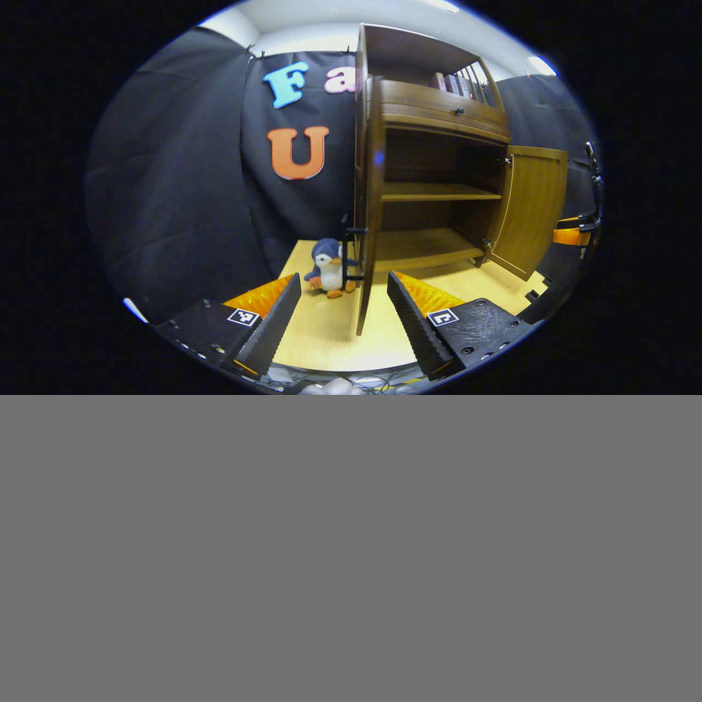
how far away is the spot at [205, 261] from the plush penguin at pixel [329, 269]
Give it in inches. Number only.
21.5
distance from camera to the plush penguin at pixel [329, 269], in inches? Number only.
18.5
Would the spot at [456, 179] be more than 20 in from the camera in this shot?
Yes.
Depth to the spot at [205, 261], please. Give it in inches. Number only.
20.0
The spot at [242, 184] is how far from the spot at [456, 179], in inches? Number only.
42.5
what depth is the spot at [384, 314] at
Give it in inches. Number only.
15.5
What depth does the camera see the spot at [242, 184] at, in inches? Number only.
29.0
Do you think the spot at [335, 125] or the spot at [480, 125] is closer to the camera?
spot at [480, 125]
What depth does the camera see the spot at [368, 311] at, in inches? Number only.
16.1
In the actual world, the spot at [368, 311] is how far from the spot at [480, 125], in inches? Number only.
28.8
